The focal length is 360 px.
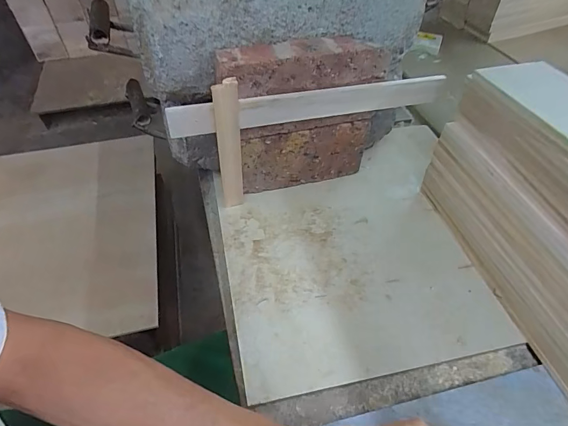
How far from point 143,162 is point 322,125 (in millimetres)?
674

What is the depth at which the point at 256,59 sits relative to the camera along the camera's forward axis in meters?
0.380

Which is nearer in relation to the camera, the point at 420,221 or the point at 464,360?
the point at 464,360

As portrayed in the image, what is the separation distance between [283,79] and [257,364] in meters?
0.312

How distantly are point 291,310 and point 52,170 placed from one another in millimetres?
865

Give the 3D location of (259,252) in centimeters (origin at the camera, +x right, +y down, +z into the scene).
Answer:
(-3.2, 5.1, 46.2)

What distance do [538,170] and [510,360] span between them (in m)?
0.201

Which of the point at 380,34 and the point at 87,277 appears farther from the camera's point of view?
the point at 87,277

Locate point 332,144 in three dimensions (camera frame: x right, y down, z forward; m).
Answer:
(0.068, -0.097, 0.505)

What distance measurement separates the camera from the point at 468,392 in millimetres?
357

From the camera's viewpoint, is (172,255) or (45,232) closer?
(45,232)

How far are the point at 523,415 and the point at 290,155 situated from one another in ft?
1.247

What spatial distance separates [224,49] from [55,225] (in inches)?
25.64

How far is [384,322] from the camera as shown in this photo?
1.313 feet

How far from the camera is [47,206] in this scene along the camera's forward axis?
2.813 feet

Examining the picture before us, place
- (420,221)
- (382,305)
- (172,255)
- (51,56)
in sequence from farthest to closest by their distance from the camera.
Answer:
(51,56)
(172,255)
(420,221)
(382,305)

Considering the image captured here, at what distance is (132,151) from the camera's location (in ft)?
3.302

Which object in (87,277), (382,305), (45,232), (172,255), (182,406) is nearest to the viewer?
(182,406)

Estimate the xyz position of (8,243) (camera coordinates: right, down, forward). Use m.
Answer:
(-0.594, 0.067, 0.748)

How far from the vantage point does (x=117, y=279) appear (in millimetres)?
690

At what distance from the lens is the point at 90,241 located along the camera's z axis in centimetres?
75.8

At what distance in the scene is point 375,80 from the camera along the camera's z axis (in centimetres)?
44.2

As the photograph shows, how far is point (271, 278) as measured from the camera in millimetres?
435
